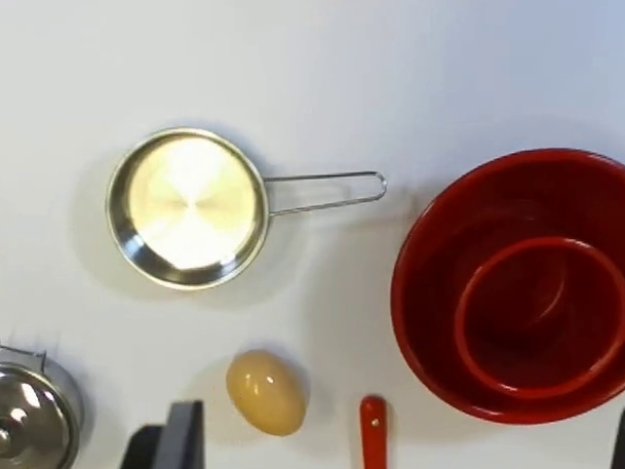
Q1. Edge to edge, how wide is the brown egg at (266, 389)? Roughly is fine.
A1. about 60 millimeters

